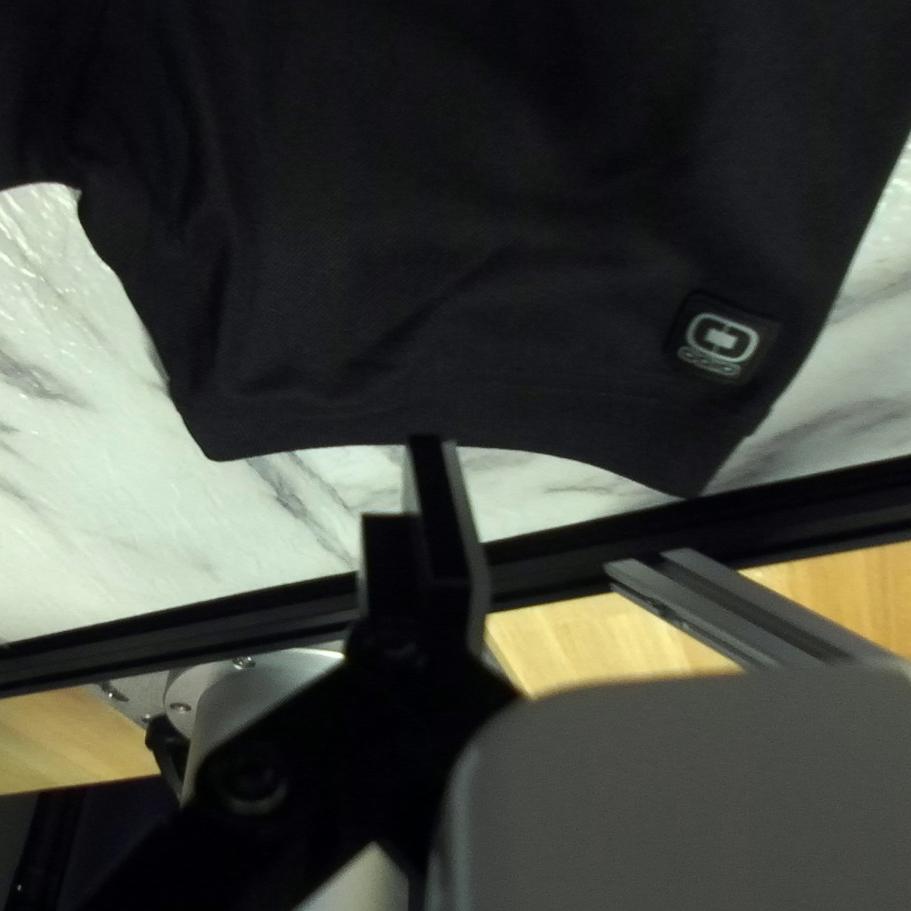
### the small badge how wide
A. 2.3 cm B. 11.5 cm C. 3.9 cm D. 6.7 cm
A

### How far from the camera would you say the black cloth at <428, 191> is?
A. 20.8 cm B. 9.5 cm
A

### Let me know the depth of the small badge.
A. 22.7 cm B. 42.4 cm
A

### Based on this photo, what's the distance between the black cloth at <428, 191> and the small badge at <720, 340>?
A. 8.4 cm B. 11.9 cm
A

